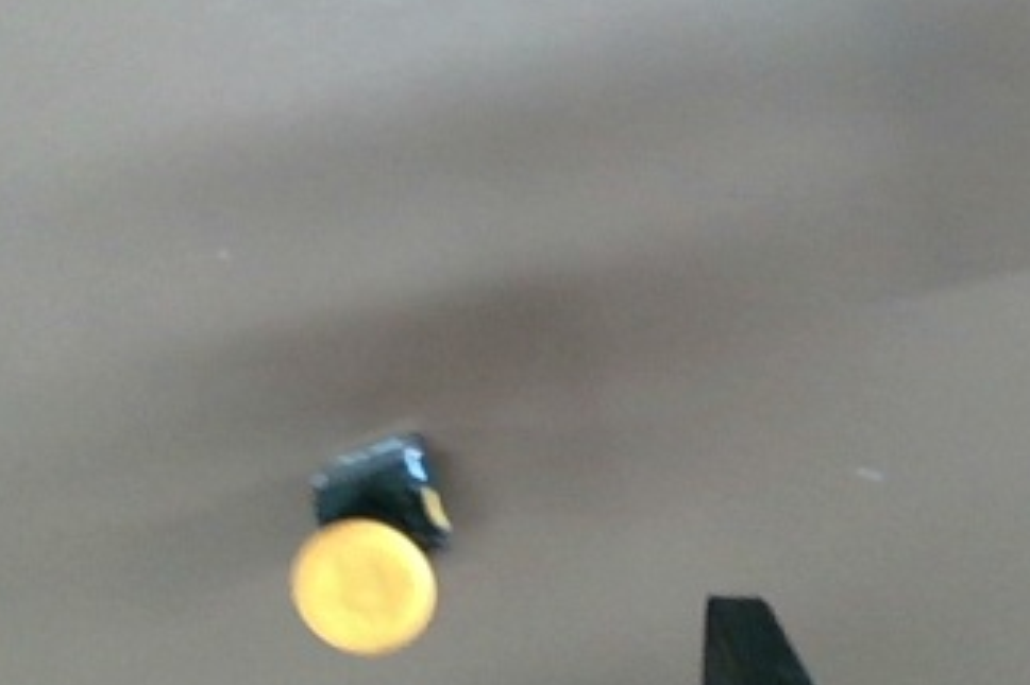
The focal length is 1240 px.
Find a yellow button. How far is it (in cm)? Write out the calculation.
Pixel: (358, 571)
Opposite edges: (291, 587), (435, 587)
Span in pixels = 435 − 291 = 144 px
Actual span ≈ 4.1 cm
Distance from the camera = focal length × actual span / span in pixels = 1240 × 4.1 / 144 = 35.3 cm
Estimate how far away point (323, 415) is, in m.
0.423
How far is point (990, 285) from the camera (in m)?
0.405
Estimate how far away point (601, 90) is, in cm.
40.3
